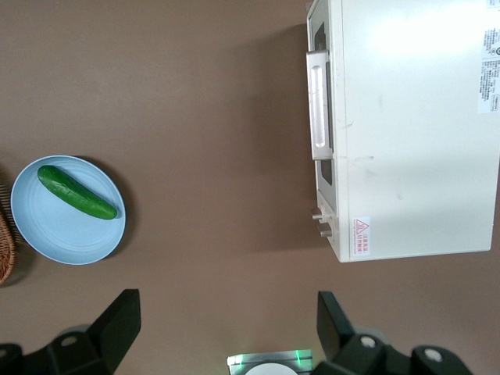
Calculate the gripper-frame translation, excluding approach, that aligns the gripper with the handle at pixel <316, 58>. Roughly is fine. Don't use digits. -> right by three inches; up by seven inches
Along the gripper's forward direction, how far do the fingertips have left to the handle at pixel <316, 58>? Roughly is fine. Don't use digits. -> nine inches
